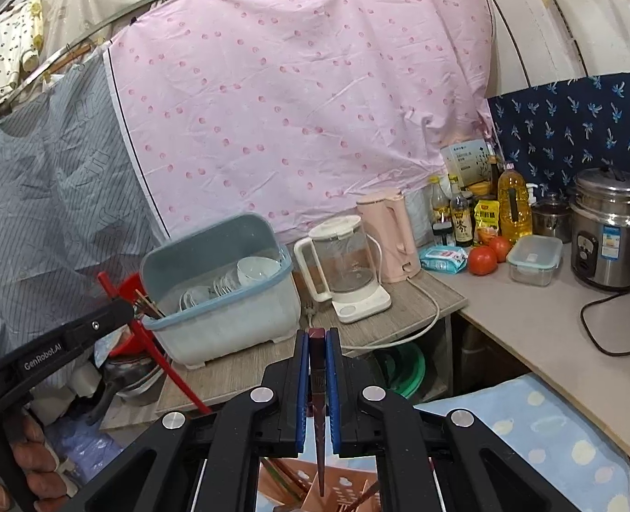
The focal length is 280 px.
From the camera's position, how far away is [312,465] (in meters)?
0.273

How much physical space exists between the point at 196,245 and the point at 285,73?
1.873 ft

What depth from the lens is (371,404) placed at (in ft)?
0.235

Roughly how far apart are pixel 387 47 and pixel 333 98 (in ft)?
1.045

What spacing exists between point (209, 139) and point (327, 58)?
17.88 inches

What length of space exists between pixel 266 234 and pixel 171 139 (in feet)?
1.383

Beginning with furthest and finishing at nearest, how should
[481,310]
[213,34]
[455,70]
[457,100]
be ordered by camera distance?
1. [457,100]
2. [455,70]
3. [213,34]
4. [481,310]

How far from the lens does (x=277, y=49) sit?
70.4 centimetres

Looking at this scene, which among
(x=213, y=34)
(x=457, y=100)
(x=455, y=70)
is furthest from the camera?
(x=457, y=100)

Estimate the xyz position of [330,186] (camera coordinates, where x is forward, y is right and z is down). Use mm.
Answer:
(872, 49, -217)

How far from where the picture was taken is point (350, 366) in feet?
0.310

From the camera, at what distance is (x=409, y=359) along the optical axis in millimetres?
791

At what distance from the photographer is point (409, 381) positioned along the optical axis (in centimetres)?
73.0

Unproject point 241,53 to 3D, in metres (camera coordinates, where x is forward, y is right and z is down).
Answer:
(0.682, -0.221, -0.613)

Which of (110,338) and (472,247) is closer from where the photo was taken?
(110,338)

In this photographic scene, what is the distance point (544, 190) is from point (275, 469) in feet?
3.905

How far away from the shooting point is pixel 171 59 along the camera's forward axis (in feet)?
2.095

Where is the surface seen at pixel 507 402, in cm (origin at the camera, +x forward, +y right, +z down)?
(37.0, 34.1, 25.4)

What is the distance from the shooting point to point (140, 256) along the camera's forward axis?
82.2 centimetres

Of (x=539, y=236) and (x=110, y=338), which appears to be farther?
(x=110, y=338)

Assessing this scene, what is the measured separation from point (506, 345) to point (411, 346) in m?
0.392

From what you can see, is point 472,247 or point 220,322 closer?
point 220,322

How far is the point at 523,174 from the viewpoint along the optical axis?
0.881m
